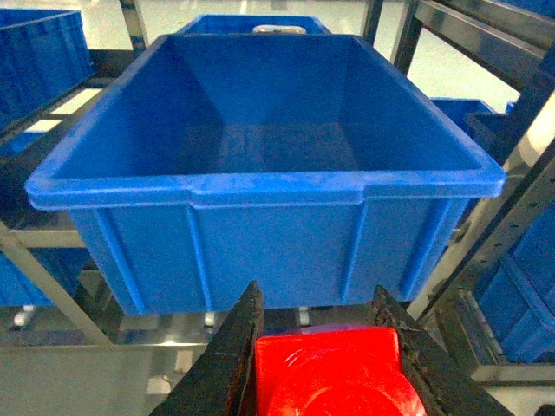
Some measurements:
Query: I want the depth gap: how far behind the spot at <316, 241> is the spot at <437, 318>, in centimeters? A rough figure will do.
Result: 53 cm
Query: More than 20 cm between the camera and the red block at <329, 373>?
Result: no
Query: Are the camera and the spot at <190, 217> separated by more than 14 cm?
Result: yes
